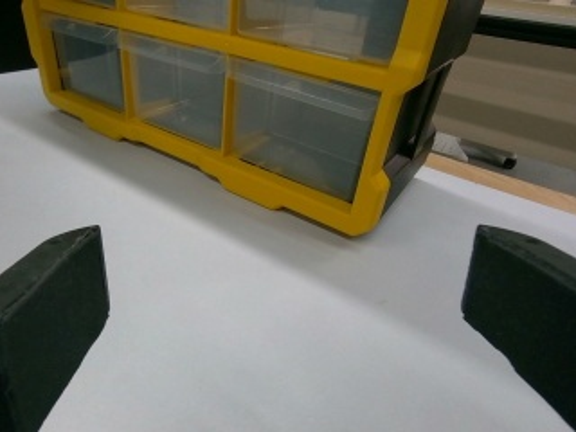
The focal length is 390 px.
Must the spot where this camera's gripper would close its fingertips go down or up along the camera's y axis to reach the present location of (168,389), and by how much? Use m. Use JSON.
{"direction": "down", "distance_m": 0.073}

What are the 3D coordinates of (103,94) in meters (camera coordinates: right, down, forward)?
(-0.190, -0.126, 0.387)

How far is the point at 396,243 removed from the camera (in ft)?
0.965

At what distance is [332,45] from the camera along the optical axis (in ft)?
0.804

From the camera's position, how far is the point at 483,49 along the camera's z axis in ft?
3.931

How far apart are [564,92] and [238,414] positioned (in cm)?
132.9

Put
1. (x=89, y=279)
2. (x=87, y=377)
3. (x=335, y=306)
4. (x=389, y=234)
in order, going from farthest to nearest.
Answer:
(x=389, y=234)
(x=335, y=306)
(x=87, y=377)
(x=89, y=279)

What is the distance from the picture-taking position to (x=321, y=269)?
25.8 cm

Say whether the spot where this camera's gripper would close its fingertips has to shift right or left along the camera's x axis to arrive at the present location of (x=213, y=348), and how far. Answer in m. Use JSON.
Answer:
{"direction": "left", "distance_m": 0.036}

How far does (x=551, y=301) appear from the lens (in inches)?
3.12

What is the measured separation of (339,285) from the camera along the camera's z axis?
24.8cm

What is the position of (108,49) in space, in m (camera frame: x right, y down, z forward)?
(-0.168, -0.157, 0.352)

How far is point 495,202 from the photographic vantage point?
367mm

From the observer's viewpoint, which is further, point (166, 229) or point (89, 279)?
point (166, 229)

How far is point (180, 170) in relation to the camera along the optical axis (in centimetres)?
34.7

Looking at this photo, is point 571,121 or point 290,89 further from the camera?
point 571,121

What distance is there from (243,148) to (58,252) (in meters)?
0.255

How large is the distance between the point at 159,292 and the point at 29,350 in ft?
0.548

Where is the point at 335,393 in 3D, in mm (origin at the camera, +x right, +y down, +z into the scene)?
(22, 83, 185)

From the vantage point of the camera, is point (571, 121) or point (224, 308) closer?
point (224, 308)

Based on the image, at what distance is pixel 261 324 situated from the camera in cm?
21.3

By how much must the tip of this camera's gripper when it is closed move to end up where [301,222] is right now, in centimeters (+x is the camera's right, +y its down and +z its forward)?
(1.2, -0.2, 18.9)

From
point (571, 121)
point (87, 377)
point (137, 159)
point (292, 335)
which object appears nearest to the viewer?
point (87, 377)

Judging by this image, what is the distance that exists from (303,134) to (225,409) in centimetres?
18.9

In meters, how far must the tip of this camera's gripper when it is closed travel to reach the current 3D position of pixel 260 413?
0.101

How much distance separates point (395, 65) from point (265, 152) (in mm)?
121

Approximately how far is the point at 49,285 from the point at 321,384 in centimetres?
15.2
